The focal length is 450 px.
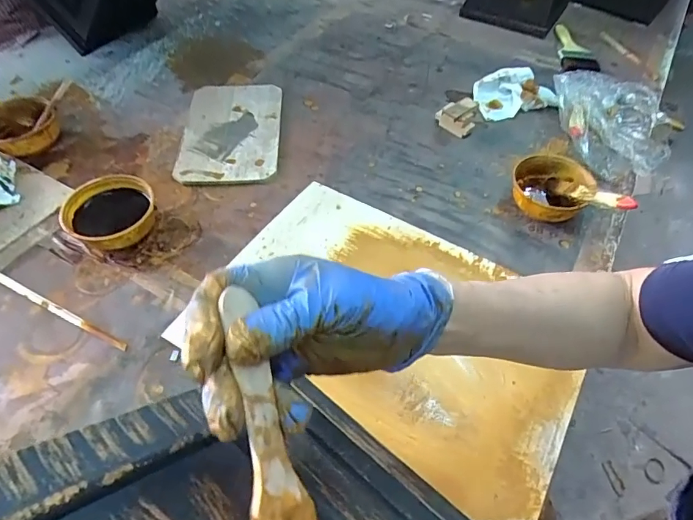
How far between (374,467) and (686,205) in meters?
1.713

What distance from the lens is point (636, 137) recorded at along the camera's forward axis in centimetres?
68.0

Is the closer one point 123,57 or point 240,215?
point 240,215

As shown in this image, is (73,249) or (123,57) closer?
(73,249)

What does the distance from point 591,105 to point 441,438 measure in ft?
1.959

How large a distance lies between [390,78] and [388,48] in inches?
3.45

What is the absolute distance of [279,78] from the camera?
899 millimetres

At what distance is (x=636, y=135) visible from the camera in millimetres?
683

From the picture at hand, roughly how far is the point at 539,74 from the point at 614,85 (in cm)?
12.7

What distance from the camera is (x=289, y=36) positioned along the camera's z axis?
0.971m

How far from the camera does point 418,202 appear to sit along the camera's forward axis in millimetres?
660

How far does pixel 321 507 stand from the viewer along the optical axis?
0.251 metres

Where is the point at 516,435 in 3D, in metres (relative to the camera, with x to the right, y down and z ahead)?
(0.181, 0.186, 0.468)

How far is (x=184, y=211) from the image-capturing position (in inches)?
26.37

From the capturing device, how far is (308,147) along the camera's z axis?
0.733 metres

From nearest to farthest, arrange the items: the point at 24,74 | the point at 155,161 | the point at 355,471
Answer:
the point at 355,471, the point at 155,161, the point at 24,74

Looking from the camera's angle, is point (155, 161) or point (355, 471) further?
point (155, 161)

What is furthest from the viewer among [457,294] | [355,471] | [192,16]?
[192,16]

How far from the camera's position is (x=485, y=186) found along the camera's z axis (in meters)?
0.678

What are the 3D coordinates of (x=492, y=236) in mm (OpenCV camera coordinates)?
(205, -33, 620)

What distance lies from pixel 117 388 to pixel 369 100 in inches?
23.39

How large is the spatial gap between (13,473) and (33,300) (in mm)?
440

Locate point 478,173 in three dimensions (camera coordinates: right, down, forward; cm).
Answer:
(20.9, -13.6, 69.9)
